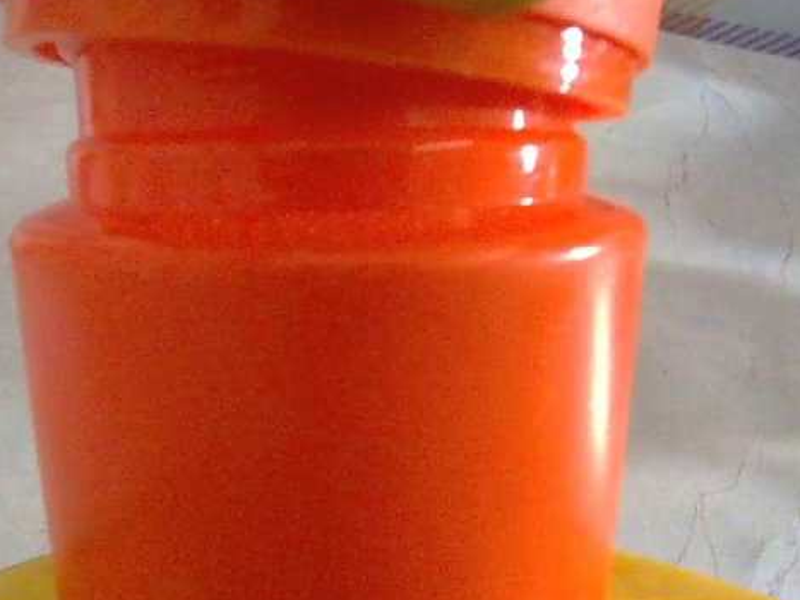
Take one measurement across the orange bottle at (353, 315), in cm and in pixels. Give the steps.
Physical size ≈ 5.0 cm
Edge pixels: (21, 315), (636, 315)
Size in pixels = 636 - 21 = 615 px
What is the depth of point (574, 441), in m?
0.052
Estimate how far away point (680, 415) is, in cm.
29.3
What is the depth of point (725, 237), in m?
0.370
